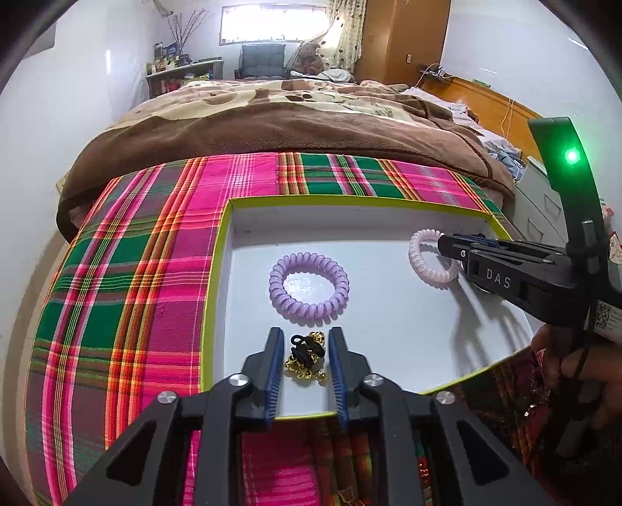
[INFO] the spot at pixel x=261, y=93 depth estimate: 0.761 metres
[INFO] the spot at pixel x=375, y=344 depth estimate: 0.141 metres
[INFO] the spot at pixel x=382, y=199 depth estimate: 0.192 metres
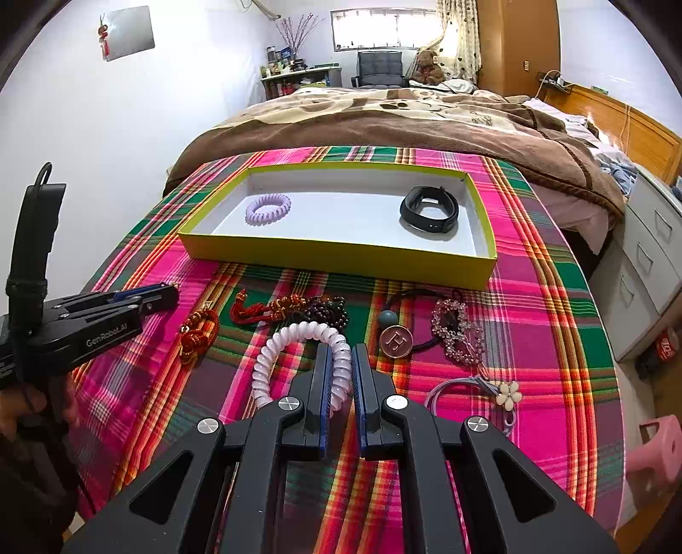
[INFO] the spot at pixel x=149, y=454 depth estimate: 0.112 metres
[INFO] the spot at pixel x=406, y=96 depth estimate: 1.065 metres
[INFO] the spot at pixel x=215, y=79 depth estimate: 1.417 metres
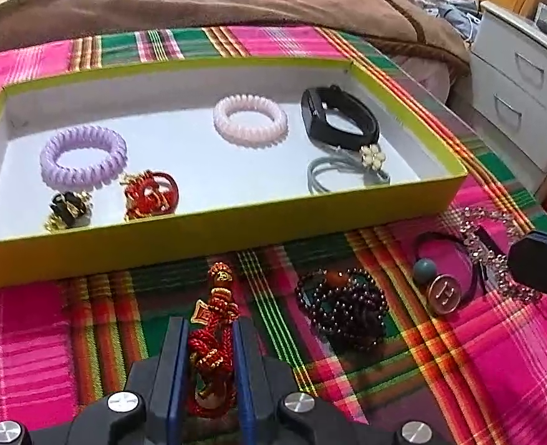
[INFO] the spot at pixel x=156, y=377 depth estimate: 0.087 metres
[INFO] the spot at pixel x=212, y=366 depth estimate: 0.110 metres
[INFO] the spot at pixel x=110, y=103 depth estimate: 0.246 metres
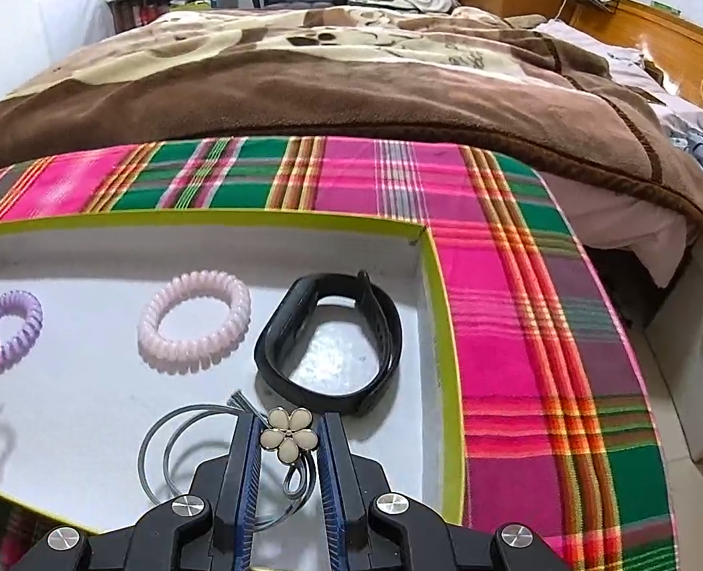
[INFO] the spot at pixel x=507, y=16 depth estimate: 1.638 metres
[INFO] the spot at pixel x=454, y=448 depth estimate: 0.116 metres
[INFO] the spot at pixel x=112, y=116 depth estimate: 0.564 metres
